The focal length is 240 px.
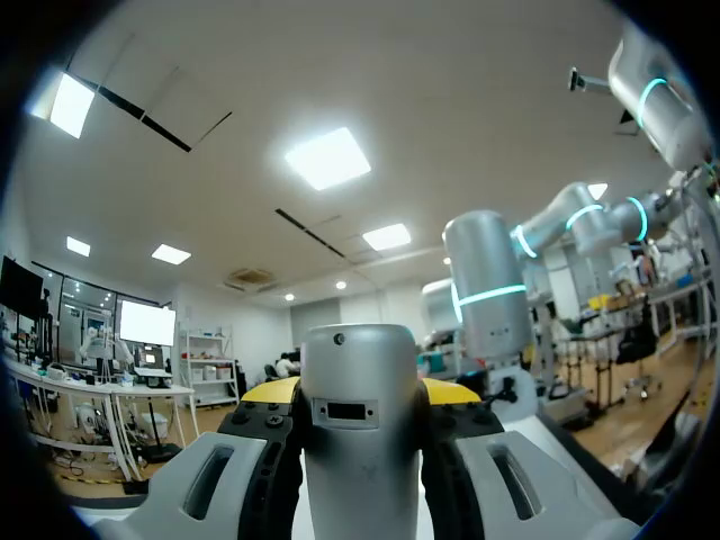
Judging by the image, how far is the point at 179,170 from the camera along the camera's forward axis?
1.576m

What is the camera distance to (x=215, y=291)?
15.379 feet

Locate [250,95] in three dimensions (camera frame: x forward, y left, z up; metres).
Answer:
(1.169, 0.819, 1.302)

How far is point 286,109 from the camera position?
1.389 metres

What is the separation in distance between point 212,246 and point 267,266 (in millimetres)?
1129

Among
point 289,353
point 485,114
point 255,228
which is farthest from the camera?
point 289,353

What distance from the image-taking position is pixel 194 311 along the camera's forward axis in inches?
160.43

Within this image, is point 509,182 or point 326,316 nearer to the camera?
point 509,182

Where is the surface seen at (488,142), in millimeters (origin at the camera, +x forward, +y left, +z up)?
(1847, -1215, 1343)

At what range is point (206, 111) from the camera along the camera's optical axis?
1153 mm

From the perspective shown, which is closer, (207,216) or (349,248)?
(207,216)

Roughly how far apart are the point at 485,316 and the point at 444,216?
3.211 m

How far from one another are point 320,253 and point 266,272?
1247 mm

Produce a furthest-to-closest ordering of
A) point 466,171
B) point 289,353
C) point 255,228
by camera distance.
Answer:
point 289,353 > point 255,228 > point 466,171

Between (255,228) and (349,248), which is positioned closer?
(255,228)

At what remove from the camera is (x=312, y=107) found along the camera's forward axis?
142.2 cm

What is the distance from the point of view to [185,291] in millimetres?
4003

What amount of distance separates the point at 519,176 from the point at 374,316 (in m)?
4.233

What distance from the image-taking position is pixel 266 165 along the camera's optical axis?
190.3cm

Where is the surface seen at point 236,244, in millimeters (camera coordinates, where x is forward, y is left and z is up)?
(3103, 1881, 490)

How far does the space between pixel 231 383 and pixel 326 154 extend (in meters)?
4.816

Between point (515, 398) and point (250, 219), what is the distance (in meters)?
3.021

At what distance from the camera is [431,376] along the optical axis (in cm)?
169.0
